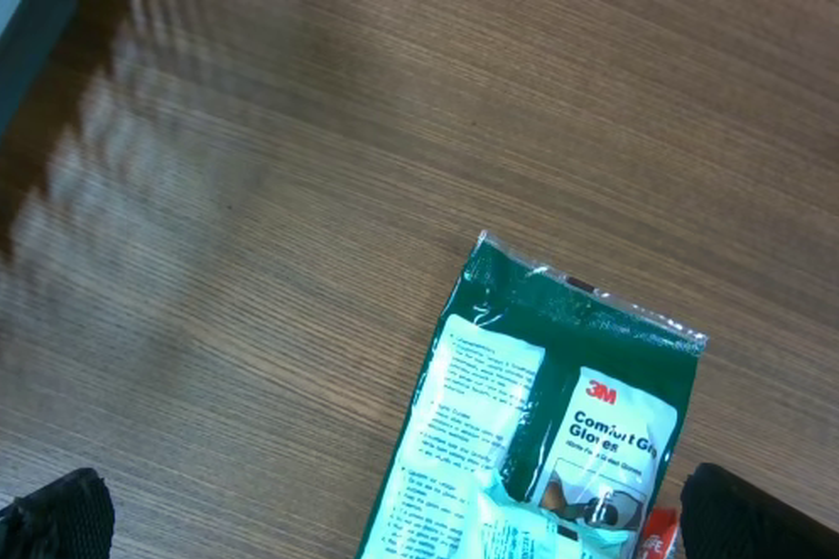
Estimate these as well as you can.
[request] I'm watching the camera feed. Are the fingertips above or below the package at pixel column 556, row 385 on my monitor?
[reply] below
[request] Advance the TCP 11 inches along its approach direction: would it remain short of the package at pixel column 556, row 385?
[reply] nope
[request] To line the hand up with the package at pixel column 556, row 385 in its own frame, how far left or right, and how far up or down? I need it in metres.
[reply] right: 0.078 metres; down: 0.082 metres
